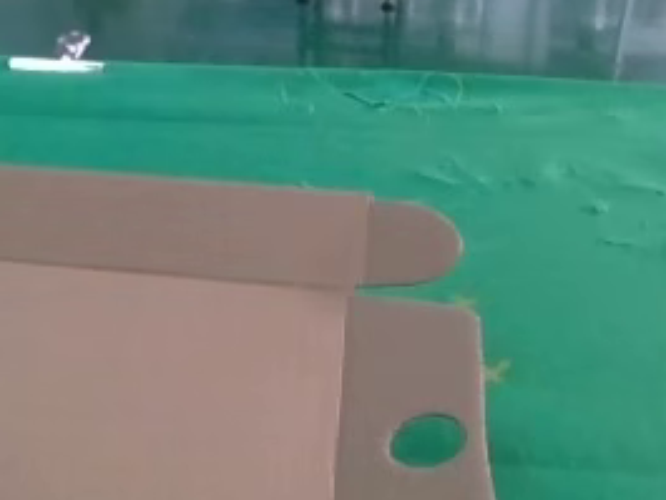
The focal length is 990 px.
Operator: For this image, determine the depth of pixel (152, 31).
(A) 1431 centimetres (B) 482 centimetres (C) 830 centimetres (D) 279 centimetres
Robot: (D)
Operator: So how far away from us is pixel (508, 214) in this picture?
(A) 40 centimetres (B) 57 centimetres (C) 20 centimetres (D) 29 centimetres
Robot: (B)
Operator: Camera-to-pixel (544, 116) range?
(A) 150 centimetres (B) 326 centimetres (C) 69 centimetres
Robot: (C)
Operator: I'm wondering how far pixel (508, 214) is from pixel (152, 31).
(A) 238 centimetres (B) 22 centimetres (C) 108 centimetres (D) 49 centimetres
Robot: (A)
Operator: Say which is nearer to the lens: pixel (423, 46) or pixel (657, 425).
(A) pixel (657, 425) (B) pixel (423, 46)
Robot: (A)
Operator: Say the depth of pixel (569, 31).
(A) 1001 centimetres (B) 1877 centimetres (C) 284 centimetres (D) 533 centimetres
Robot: (C)
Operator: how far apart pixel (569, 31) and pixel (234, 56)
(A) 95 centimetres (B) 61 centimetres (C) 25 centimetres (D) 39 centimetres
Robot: (A)
